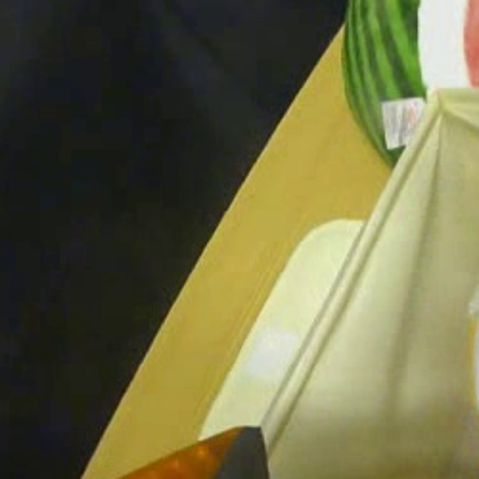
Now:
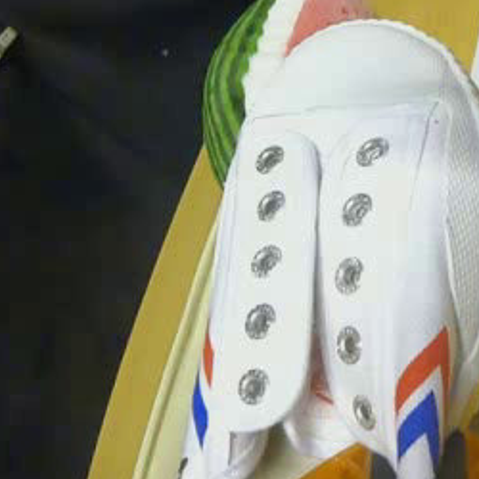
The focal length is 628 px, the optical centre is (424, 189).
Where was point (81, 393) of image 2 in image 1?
[103, 325]
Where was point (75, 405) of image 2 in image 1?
[93, 336]
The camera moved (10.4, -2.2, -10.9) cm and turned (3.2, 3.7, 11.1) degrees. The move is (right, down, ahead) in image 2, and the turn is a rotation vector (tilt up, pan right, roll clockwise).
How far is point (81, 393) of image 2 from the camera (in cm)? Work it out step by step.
Match in image 1: (103, 325)
Lens distortion: too large to triangulate
Estimated depth ≈ 94.0 cm
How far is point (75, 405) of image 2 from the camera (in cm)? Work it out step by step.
Match in image 1: (93, 336)
Lens distortion: too large to triangulate
Estimated depth ≈ 92.6 cm
